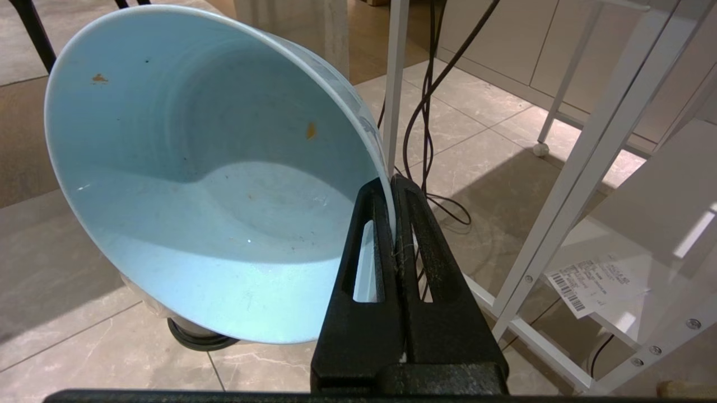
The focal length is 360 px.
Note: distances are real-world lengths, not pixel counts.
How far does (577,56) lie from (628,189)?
0.544m

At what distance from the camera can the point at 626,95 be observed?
0.379m

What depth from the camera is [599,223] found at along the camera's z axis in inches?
26.73

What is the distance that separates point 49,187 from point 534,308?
156.3cm

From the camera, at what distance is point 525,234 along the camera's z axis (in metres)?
1.053

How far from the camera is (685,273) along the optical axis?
60.0 cm

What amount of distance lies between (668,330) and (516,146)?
0.990 m

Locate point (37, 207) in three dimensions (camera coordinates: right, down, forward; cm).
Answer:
(-103.5, 0.5, 114.9)

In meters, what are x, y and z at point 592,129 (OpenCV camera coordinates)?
(0.274, -0.089, 0.418)

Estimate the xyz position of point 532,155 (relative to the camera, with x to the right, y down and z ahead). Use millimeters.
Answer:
(637, -184, 1310)

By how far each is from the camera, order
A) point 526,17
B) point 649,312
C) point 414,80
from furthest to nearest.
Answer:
1. point 414,80
2. point 526,17
3. point 649,312

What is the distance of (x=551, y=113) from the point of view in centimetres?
122.5

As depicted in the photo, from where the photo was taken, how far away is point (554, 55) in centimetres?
141.2

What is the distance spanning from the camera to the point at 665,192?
743 mm

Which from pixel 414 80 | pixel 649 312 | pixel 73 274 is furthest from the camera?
pixel 414 80

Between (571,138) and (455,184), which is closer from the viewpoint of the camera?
(455,184)

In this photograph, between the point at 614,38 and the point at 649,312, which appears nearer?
the point at 649,312

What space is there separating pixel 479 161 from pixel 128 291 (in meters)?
1.149

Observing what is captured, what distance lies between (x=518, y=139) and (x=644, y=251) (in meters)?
0.829

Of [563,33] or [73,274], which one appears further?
[563,33]

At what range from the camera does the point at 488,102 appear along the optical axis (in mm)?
1571

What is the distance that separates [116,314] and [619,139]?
1066 mm

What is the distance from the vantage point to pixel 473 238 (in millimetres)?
1037
